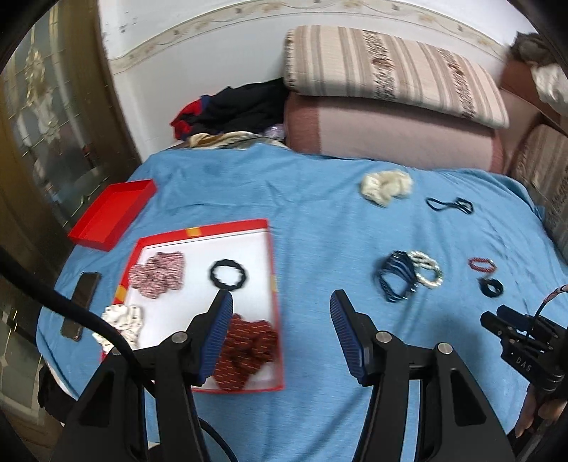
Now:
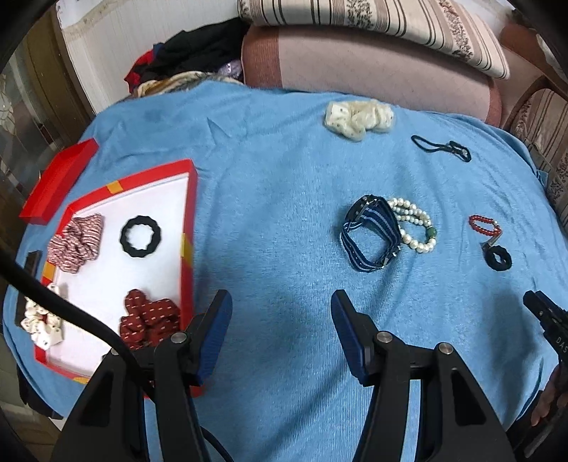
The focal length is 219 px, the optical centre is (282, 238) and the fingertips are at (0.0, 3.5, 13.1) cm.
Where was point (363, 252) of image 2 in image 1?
[392, 289]
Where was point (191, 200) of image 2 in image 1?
[270, 252]
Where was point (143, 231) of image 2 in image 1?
[232, 272]
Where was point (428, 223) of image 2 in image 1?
[436, 267]
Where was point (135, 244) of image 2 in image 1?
[224, 281]
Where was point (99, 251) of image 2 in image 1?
[184, 283]
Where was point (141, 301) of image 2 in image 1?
[241, 321]
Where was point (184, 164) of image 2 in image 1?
[261, 222]
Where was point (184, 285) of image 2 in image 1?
[274, 313]
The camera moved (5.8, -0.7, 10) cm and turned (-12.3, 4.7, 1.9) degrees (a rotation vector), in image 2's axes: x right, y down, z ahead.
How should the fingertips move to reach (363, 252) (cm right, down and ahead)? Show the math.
Match in image 1: (392, 289)
Lens distortion: too large to triangulate
Depth by eye ≈ 20.9 cm
Right of the camera ≈ 8.1 cm
Down from the camera ≈ 1.4 cm
Offset = (right, down, depth) - fingertips = (8.1, 1.4, 20.9) - (0.0, 3.5, 13.1) = (8.1, -2.1, 7.8) cm
Between the fingers? no
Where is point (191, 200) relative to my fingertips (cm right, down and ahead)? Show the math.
Match in image 1: (270, 252)
Lens distortion: too large to triangulate
Depth by eye ≈ 23.2 cm
Right of the camera ≈ -10.4 cm
Down from the camera ≈ -4.3 cm
Offset = (right, down, depth) - fingertips = (-10.4, -4.3, 23.2) - (0.0, 3.5, 13.1) = (-10.4, -7.8, 10.1) cm
Between the fingers? no
